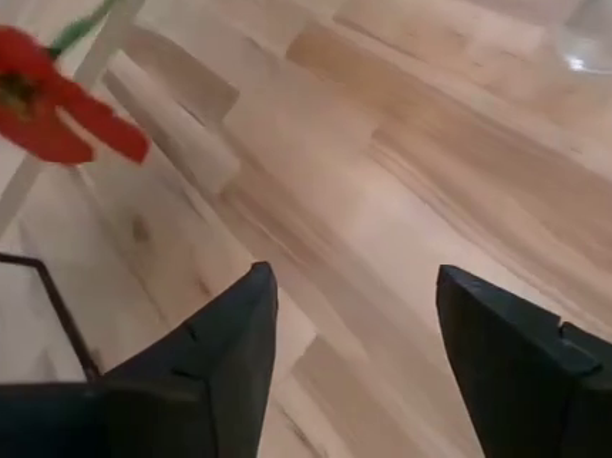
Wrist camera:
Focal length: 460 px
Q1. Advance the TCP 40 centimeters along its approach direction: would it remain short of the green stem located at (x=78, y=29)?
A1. No.

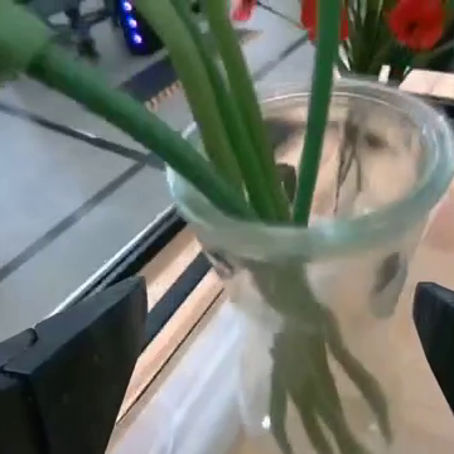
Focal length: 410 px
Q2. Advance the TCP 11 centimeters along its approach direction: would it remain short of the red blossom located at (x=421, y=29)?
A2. Yes.

